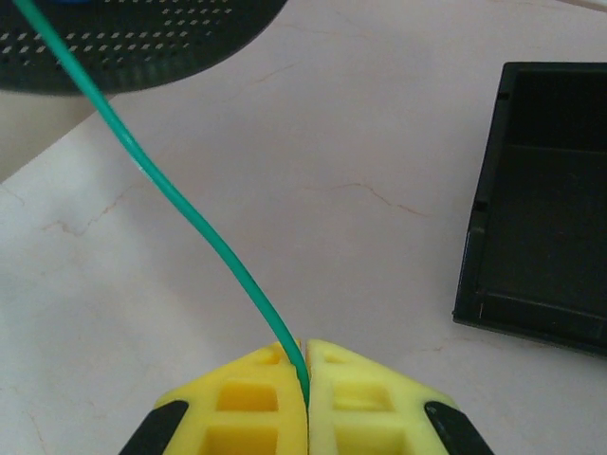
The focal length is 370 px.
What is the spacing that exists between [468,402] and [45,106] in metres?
0.664

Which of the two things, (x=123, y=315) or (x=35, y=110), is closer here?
(x=123, y=315)

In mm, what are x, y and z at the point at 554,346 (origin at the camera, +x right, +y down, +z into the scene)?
(163, 77, 238)

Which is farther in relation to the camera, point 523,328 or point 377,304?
point 377,304

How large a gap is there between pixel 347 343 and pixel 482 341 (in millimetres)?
93

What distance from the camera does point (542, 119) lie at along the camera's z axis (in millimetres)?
284

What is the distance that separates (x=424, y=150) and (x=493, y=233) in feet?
0.336

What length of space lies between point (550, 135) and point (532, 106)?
0.117ft

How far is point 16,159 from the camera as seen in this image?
58.2cm

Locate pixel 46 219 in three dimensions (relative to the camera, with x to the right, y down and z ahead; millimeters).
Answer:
(-316, -10, 459)

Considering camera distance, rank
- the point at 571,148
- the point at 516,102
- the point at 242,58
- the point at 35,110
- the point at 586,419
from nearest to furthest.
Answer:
the point at 586,419, the point at 516,102, the point at 571,148, the point at 242,58, the point at 35,110

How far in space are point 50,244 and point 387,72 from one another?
1.422 feet

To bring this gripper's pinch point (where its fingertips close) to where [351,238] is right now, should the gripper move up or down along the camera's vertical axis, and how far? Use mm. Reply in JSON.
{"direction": "up", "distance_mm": 24}

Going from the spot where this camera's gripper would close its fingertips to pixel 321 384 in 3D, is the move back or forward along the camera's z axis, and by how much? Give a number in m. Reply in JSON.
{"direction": "back", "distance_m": 0.025}

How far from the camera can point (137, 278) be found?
1.214 feet

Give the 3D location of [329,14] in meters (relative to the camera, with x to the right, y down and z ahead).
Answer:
(0.037, -0.283, 0.492)

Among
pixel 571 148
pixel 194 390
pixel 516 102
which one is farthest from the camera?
pixel 571 148

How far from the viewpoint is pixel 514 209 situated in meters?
0.288

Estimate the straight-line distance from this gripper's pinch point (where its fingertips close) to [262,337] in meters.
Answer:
0.217

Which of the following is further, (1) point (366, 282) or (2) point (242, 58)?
(2) point (242, 58)

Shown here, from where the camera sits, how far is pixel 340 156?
1.210 ft

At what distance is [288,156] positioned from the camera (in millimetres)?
389

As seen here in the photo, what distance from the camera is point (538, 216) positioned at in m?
0.280

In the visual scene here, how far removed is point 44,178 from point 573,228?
0.601m

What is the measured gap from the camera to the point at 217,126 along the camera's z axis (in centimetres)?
44.7

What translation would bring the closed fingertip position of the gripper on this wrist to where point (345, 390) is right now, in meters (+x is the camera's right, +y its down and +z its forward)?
(0.007, -0.002, -0.022)

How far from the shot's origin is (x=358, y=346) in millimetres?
275
